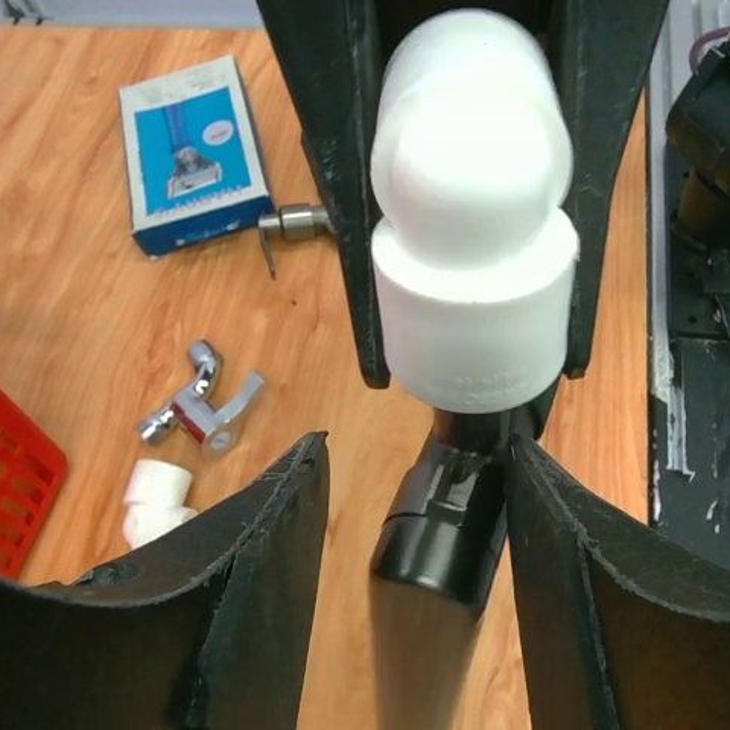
Query: If you read the photo like a line of English text, does the white fitting near <157, 479> come before or after the middle?
(1) before
(2) after
Result: 1
Query: After flipping this image so top swaps with bottom, is the white fitting near <157, 479> on the left or right?
(1) left
(2) right
Result: 1
